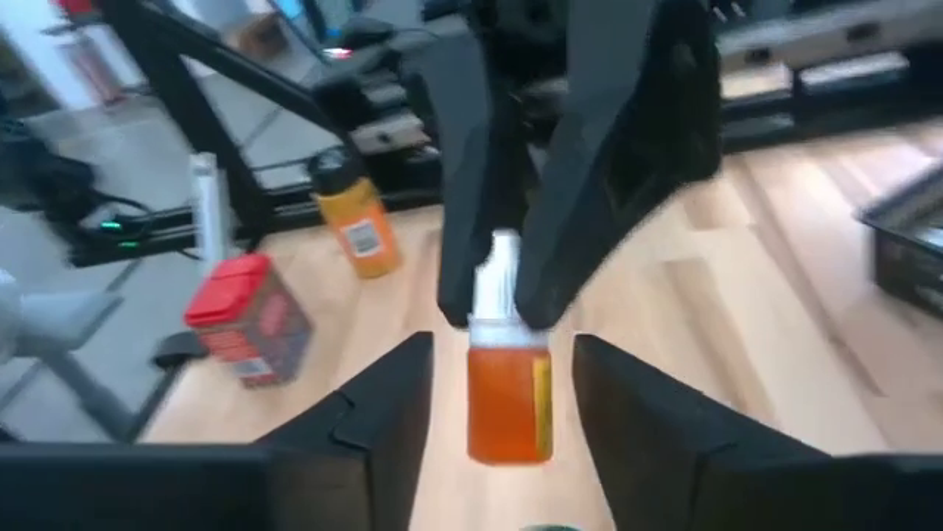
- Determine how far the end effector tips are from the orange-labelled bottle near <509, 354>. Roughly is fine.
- 1 cm
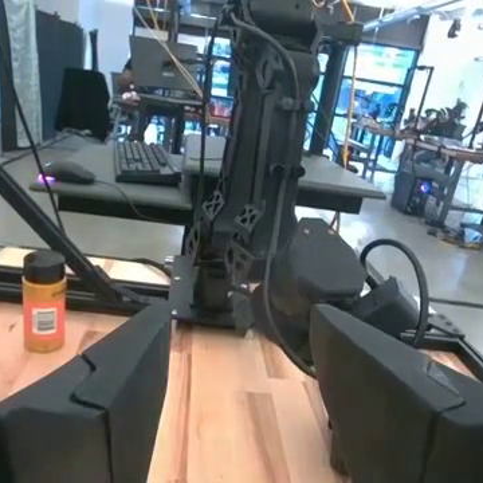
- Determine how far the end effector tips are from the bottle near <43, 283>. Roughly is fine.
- 42 cm
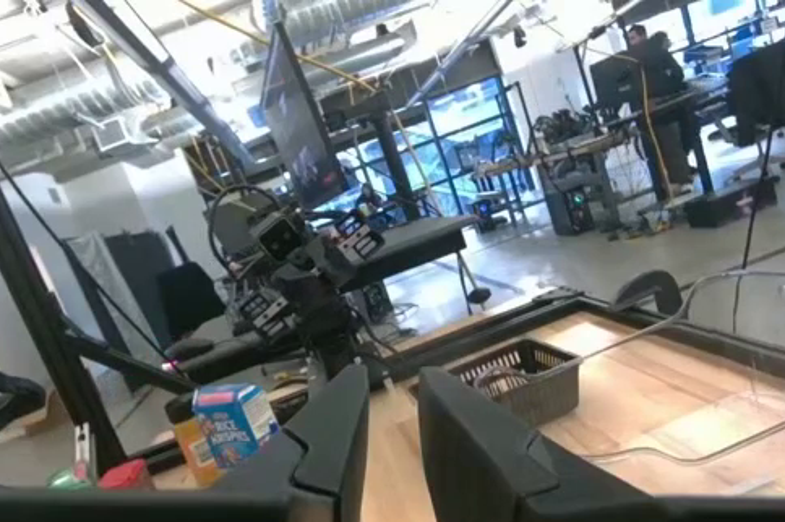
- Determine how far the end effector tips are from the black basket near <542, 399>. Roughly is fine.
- 44 cm
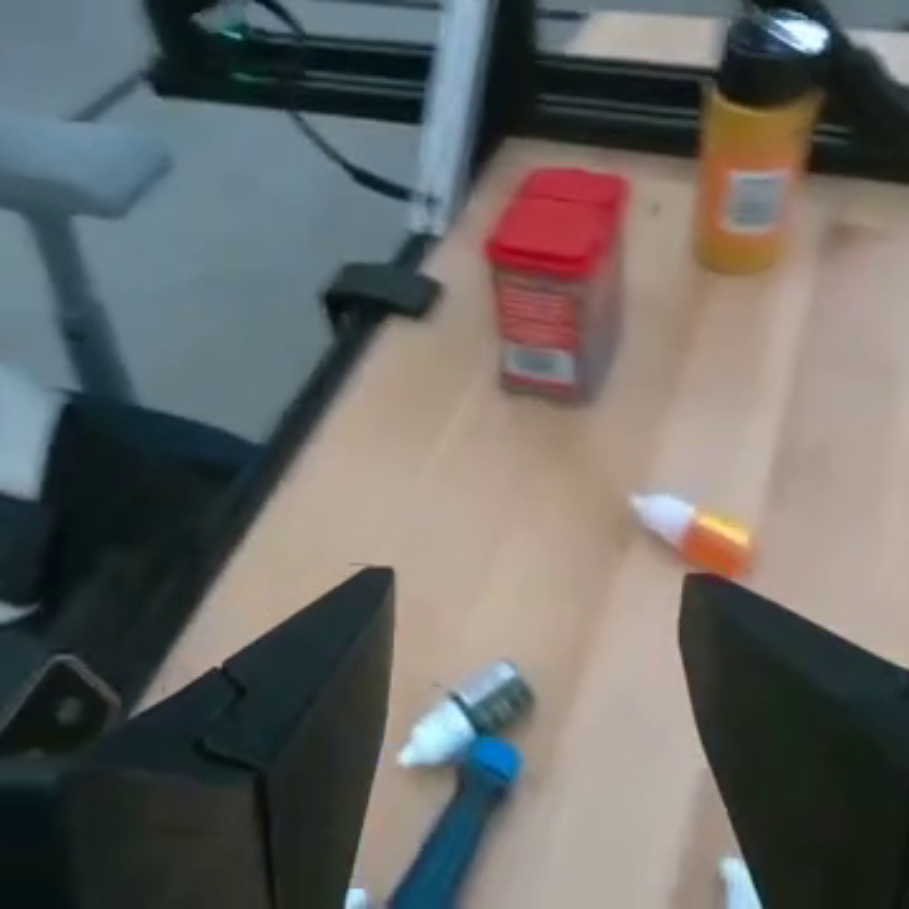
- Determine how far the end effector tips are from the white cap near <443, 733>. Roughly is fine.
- 17 cm
